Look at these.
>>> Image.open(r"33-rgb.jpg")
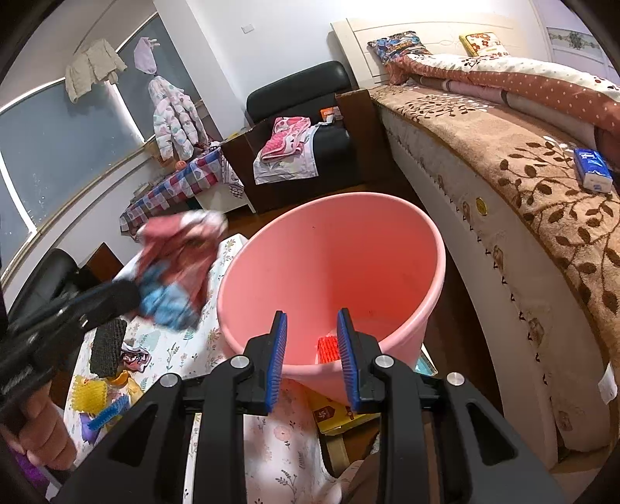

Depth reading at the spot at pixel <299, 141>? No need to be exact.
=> About 1.2m from the camera.
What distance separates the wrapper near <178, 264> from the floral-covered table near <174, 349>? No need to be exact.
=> Approximately 0.2m.
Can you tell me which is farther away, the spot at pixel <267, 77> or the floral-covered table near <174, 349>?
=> I'd go with the spot at pixel <267, 77>.
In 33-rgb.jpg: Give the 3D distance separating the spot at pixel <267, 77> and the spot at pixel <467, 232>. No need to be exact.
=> Somewhere around 1.9m.
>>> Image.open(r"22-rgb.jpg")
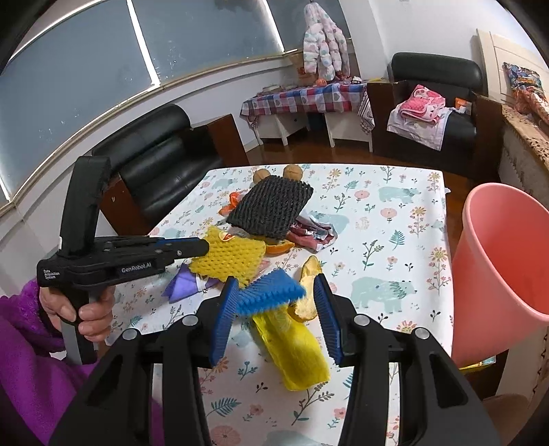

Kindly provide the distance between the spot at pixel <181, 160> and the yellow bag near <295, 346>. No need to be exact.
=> Just about 1.5m.
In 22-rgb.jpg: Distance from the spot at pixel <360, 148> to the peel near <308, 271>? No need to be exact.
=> My estimate is 1.6m.
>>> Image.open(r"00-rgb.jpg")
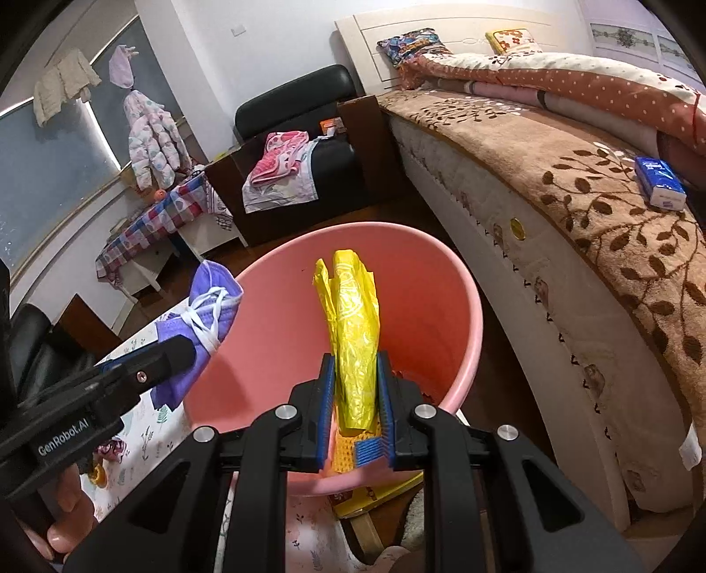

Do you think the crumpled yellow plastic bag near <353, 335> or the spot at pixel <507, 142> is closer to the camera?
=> It's the crumpled yellow plastic bag near <353, 335>.
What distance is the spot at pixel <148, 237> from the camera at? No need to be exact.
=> Approximately 1.3m.
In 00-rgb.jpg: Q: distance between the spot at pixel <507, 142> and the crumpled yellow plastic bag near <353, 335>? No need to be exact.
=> Roughly 0.4m.
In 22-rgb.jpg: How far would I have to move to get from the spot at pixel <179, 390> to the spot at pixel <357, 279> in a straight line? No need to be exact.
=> I'd say 0.2m.
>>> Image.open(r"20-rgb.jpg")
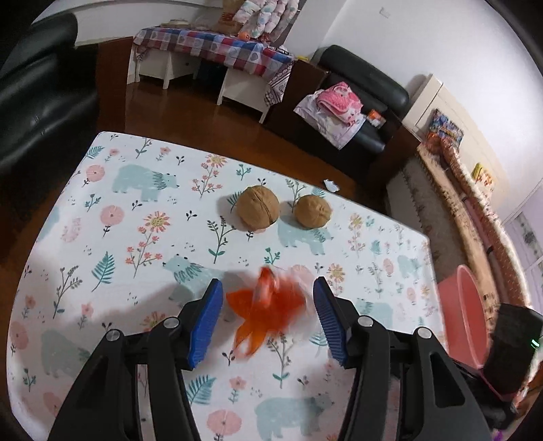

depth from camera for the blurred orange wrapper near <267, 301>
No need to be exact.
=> 0.1m from the camera.
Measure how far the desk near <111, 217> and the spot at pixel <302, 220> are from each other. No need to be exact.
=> That's roughly 0.2m.
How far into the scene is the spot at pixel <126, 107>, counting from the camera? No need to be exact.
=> 1.0m or so.
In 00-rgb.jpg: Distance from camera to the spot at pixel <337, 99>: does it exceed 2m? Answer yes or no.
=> no
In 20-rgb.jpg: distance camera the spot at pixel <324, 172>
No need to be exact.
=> It's roughly 1.2m from the lens.
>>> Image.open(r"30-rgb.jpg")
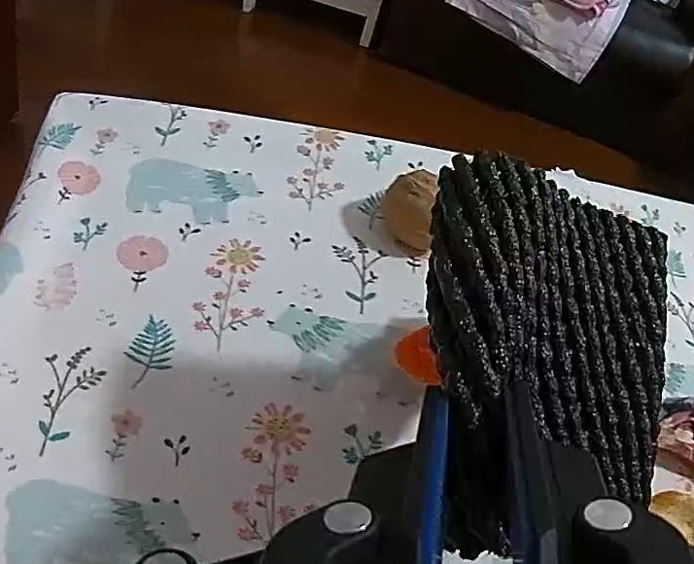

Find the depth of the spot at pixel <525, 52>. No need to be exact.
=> About 1.3m from the camera.
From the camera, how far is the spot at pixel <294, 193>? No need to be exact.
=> The depth is 0.3m.
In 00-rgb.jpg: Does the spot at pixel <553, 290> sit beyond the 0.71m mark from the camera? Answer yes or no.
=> no
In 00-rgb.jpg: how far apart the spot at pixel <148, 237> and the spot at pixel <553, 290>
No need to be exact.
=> Around 1.9m.
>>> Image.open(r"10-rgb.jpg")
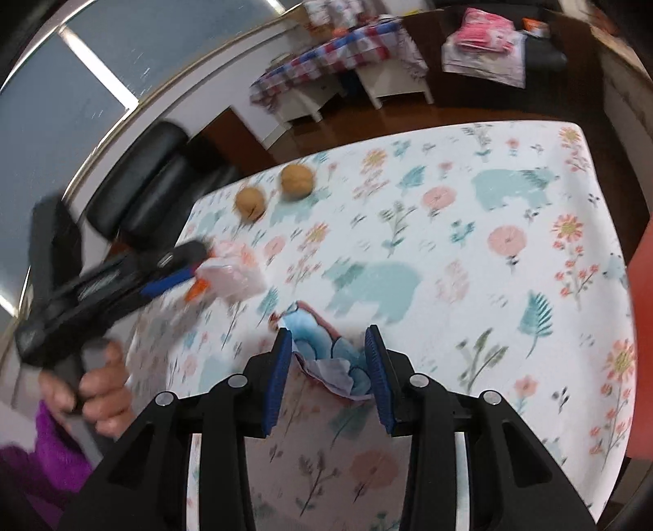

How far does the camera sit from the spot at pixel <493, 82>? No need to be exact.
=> That's 0.7m.
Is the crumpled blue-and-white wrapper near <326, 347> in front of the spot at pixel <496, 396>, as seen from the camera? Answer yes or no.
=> no
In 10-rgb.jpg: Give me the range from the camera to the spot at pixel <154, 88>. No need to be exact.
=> The spot at pixel <154, 88> sits about 1.0m away.
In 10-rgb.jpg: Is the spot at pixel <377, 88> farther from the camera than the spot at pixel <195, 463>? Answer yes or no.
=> yes
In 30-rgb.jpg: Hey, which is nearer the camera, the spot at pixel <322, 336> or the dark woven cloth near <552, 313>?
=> The dark woven cloth near <552, 313> is the nearer one.
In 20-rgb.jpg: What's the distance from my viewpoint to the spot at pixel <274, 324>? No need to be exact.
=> 0.1m from the camera.
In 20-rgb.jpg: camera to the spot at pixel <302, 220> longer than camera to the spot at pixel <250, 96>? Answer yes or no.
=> no
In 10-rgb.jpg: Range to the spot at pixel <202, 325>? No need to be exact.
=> I'd estimate 0.2m.
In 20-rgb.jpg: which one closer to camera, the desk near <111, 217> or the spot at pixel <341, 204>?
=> Closer: the desk near <111, 217>
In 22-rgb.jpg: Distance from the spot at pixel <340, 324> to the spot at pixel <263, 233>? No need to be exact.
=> The distance is about 0.2m.
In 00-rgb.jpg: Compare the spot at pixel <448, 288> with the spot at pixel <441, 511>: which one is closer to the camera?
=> The spot at pixel <441, 511> is closer to the camera.
